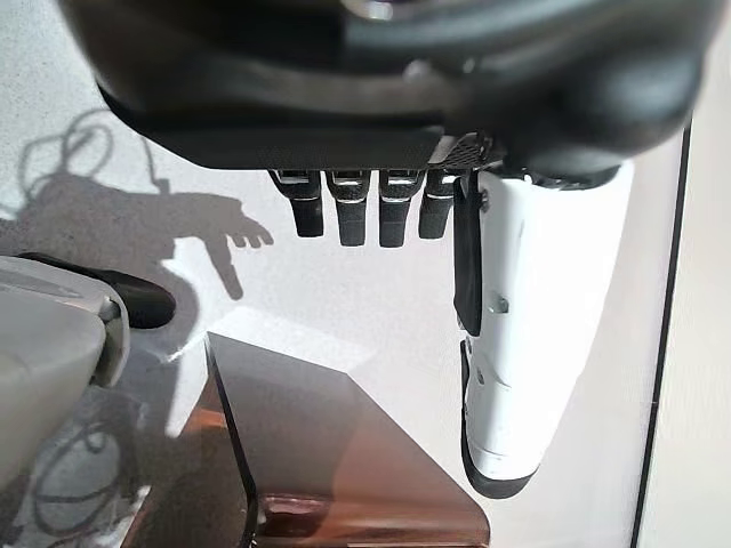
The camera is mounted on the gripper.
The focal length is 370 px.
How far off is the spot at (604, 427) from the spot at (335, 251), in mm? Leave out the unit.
1407
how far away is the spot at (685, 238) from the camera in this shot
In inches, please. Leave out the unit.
72
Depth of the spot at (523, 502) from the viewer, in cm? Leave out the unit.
116
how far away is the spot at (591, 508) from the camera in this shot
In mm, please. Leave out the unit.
1431
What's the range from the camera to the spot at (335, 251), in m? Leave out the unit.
0.73
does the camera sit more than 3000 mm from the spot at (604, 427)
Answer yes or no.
No.
